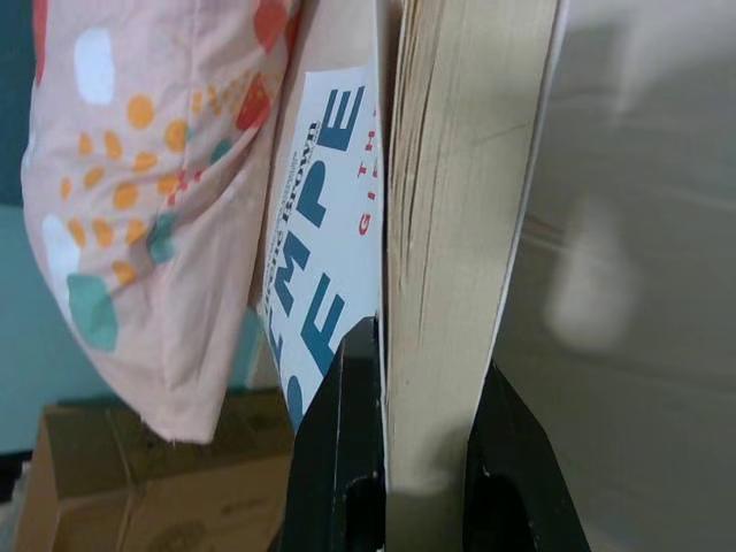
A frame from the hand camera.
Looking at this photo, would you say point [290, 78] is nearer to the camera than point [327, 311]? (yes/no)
no
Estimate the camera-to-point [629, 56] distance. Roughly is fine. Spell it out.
five inches
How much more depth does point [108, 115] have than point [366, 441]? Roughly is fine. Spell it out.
eight inches
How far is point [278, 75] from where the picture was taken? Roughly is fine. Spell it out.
eleven inches
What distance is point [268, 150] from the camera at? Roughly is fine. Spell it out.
twelve inches
